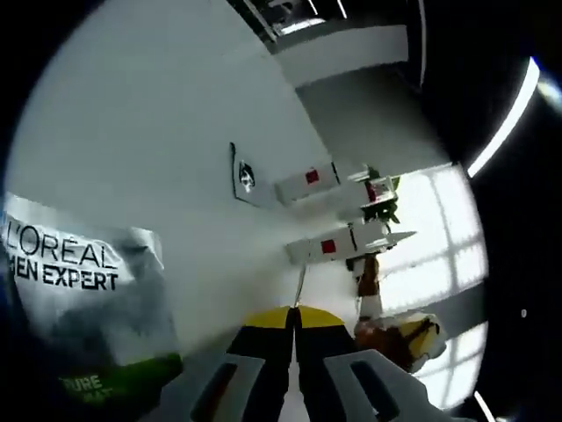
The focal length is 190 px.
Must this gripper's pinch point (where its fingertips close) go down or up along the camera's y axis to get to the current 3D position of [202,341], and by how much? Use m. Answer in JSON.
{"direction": "down", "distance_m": 0.034}

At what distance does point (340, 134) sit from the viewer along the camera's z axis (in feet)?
8.330

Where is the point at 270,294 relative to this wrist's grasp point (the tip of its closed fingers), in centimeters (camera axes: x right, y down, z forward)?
(-2.0, 3.3, 7.7)

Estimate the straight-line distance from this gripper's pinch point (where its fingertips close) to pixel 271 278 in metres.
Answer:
0.094

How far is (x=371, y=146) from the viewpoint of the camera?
7.625 feet

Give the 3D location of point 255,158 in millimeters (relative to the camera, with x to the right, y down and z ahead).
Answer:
(-48, -88, 247)

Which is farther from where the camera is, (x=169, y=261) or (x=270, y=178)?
(x=270, y=178)

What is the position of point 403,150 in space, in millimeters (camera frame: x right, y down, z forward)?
(1597, -992, 2117)

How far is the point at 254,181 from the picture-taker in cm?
22.9

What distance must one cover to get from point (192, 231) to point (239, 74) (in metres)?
0.320

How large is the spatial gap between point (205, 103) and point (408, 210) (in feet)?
8.049

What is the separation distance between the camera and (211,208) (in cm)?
15.0

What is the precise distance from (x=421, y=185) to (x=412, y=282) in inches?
49.19

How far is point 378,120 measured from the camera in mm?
2314

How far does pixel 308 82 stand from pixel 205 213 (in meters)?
2.930

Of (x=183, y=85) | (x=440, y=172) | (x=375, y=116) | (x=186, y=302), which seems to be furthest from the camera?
(x=375, y=116)

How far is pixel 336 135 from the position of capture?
2.559 metres

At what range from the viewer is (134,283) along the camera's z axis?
0.070 meters

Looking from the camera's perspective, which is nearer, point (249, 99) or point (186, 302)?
point (186, 302)

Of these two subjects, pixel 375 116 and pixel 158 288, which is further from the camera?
pixel 375 116

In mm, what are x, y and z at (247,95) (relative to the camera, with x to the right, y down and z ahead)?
(-76, -227, 273)

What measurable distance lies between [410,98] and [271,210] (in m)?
3.455

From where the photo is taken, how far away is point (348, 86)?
2.598m

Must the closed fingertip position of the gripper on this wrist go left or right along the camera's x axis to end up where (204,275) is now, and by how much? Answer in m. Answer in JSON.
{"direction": "left", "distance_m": 0.061}

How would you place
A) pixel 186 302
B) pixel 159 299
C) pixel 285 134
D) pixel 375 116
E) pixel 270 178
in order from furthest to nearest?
pixel 375 116 → pixel 285 134 → pixel 270 178 → pixel 186 302 → pixel 159 299

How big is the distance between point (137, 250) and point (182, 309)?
0.160 ft

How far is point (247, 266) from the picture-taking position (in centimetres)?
17.7
